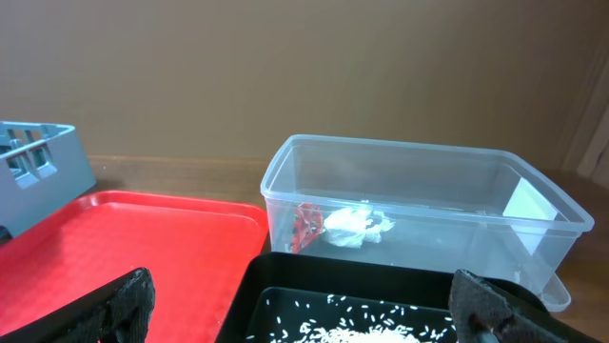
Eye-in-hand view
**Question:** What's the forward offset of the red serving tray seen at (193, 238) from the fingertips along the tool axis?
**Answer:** 25.5 centimetres

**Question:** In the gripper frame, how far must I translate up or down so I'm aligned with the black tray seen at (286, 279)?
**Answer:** Down by 17.0 centimetres

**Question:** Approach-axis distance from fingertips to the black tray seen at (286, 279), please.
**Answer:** 17.9 centimetres

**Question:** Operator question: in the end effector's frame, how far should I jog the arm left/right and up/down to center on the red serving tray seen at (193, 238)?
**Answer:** Left by 14.2 centimetres, down by 17.6 centimetres

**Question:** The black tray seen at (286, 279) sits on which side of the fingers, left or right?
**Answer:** Left

